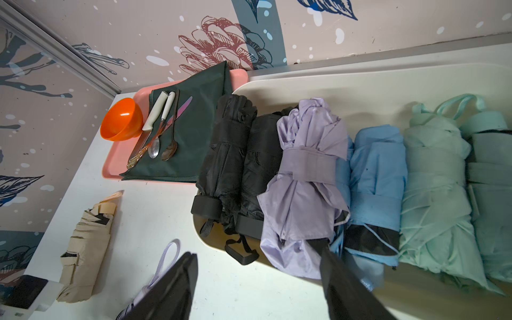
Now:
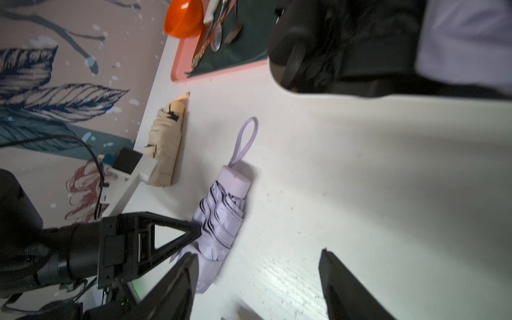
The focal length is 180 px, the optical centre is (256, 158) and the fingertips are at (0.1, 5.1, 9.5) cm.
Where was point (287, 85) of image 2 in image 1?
[202, 238]
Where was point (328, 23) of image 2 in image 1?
[224, 209]
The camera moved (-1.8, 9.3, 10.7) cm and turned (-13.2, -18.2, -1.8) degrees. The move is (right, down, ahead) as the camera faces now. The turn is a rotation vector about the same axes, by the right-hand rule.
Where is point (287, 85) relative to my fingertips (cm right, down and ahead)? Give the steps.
Same point in image 1: (202, 238)
Lens distortion: small, but non-square pixels can throw off triangulation
Depth: about 15.1 cm
Right of the camera: about 2.5 cm
Down from the camera: about -5.7 cm
Offset = (right, down, depth) - fingertips = (2.5, -5.7, 15.1) - (0.1, 5.1, 9.5) = (2.4, -10.8, 5.6) cm
Is that point where the fingertips would close? no
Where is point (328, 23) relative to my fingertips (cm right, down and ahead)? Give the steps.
Same point in image 1: (224, 209)
Lens distortion: small, but non-square pixels can throw off triangulation
Depth: about 12.6 cm
Right of the camera: about 5.0 cm
Down from the camera: about -8.8 cm
Offset = (right, down, depth) - fingertips = (5.0, -8.8, 12.6) - (0.1, 5.1, 9.5) = (4.9, -13.9, 3.1) cm
Is that point where the fingertips would close? no
